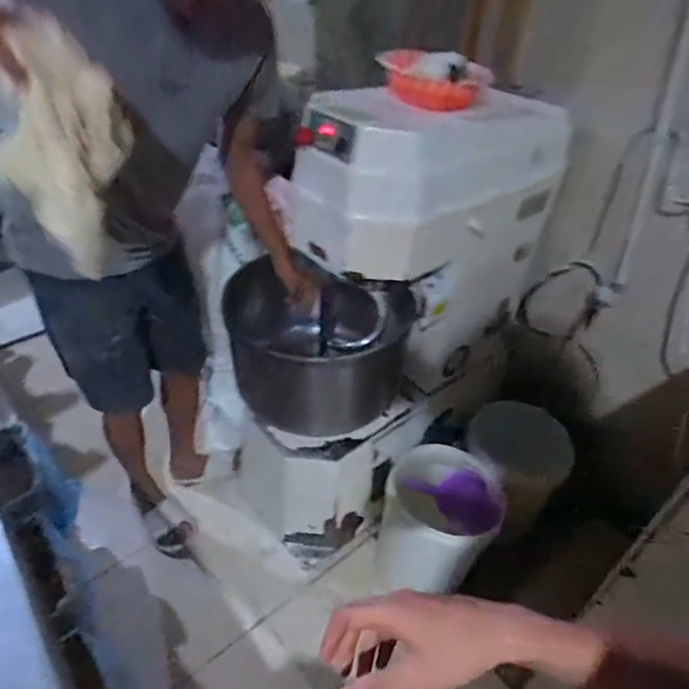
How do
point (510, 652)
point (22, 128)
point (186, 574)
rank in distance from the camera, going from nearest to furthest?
point (510, 652) < point (22, 128) < point (186, 574)

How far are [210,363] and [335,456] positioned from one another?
19.59 inches

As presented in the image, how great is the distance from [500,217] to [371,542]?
1.006 meters

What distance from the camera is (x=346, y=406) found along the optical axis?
5.198ft

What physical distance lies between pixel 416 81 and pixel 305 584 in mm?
1347

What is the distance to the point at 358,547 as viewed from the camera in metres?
1.578

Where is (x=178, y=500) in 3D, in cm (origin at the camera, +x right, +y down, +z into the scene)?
(-50.8, 47.7, 160.0)

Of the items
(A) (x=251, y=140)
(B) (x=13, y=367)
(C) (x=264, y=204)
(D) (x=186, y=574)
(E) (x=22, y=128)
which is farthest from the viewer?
(B) (x=13, y=367)

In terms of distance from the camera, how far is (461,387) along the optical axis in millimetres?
1594

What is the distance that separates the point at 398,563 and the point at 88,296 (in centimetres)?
116.5

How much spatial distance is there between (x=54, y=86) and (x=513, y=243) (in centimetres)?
108.9

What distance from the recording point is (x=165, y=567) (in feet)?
4.876

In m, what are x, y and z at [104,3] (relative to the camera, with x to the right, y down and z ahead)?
(-0.373, -0.530, 0.813)

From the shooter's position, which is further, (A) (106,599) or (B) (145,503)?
(B) (145,503)

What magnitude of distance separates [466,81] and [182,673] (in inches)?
59.80

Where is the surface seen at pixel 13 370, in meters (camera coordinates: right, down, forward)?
(-1.248, 0.099, 1.969)

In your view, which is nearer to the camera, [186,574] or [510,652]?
[510,652]

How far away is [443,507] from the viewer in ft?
4.641

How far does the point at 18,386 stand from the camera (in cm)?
195.0

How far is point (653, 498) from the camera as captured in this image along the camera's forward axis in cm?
131.1

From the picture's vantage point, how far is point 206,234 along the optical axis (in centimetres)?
144.1

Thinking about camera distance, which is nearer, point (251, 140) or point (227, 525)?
point (251, 140)

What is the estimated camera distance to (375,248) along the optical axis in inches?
42.55
